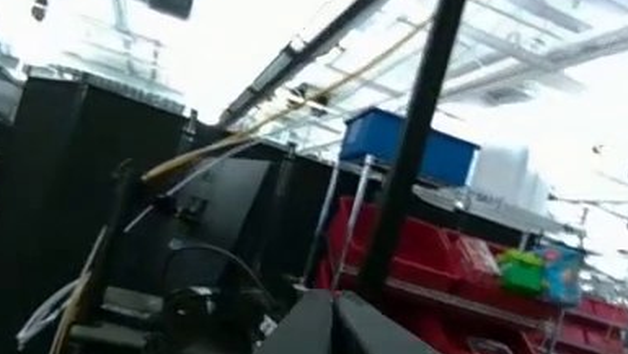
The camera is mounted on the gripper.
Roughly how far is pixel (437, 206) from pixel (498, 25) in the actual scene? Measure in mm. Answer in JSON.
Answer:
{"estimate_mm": 1367}
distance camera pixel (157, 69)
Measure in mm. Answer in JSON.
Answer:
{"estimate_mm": 4520}
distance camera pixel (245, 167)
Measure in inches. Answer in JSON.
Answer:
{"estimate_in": 56.9}
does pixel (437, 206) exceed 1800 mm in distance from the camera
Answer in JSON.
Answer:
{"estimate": true}
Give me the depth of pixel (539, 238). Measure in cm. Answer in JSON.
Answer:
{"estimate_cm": 282.3}
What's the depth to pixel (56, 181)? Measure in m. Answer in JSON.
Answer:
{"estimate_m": 2.361}
